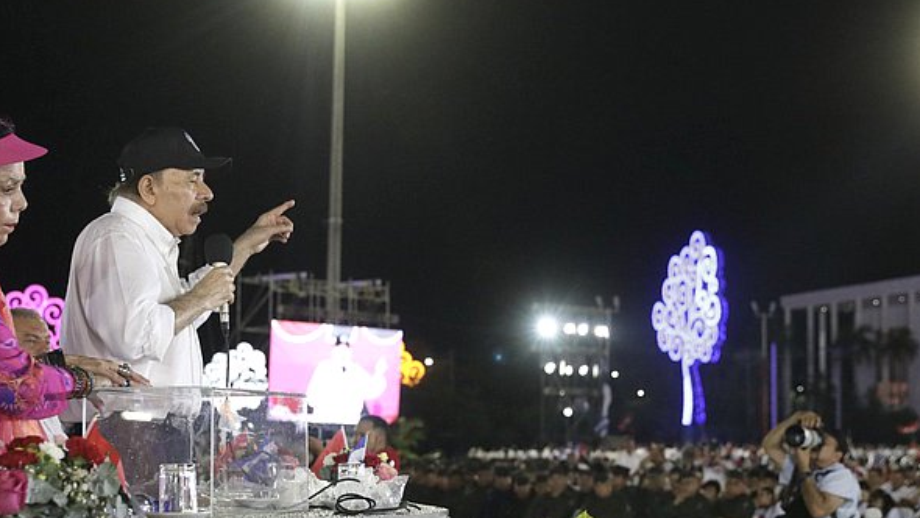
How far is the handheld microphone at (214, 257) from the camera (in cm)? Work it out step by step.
Edges: (224, 233), (224, 349)
Actual span across the line of sight ≈ 32.6 cm
Span in pixels = 349 − 233 = 116 px
Focal length ≈ 1260 px
Depth = focal length × actual span ÷ span in pixels = 1260 × 32.6 ÷ 116 = 354.1 cm
